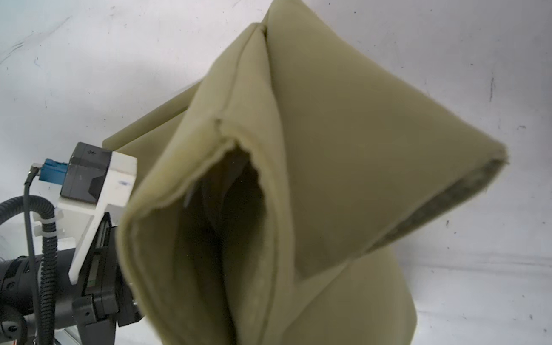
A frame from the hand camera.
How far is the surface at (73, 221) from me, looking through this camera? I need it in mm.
It's about 192 mm away.
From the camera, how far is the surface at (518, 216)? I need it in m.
About 0.208 m.
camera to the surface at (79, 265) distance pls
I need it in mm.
The depth is 199 mm.
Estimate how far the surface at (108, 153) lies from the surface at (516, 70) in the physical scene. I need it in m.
0.269 m or so.
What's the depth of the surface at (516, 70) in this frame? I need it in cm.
About 19.6 cm.
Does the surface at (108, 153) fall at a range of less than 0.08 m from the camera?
No.
